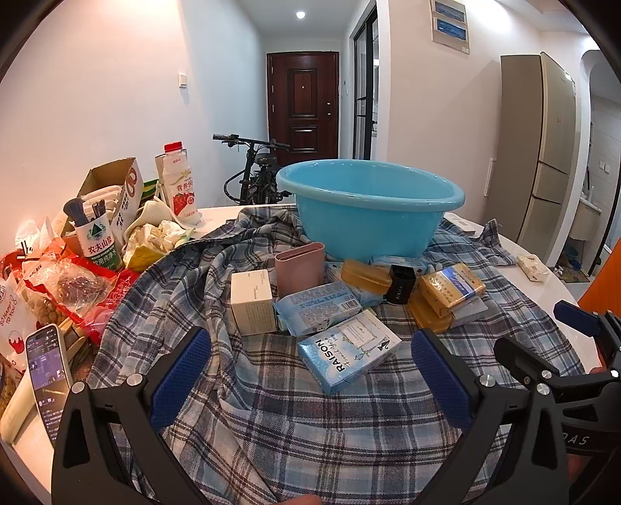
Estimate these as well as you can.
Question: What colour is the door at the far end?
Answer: Dark reddish brown

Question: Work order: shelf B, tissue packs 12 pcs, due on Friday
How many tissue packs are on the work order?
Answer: 12 pcs

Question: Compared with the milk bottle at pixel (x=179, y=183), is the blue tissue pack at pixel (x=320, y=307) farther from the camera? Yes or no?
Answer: no

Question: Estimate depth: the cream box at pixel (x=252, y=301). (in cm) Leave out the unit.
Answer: 22.0

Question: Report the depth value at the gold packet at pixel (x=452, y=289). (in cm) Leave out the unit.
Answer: 23.7

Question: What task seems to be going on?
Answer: Someone seems to be using hand-held grippers to sort or pick up small items on a table.

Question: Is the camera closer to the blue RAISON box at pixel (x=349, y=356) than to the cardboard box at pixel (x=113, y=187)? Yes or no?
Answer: yes

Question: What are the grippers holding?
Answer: Nothing, they look empty

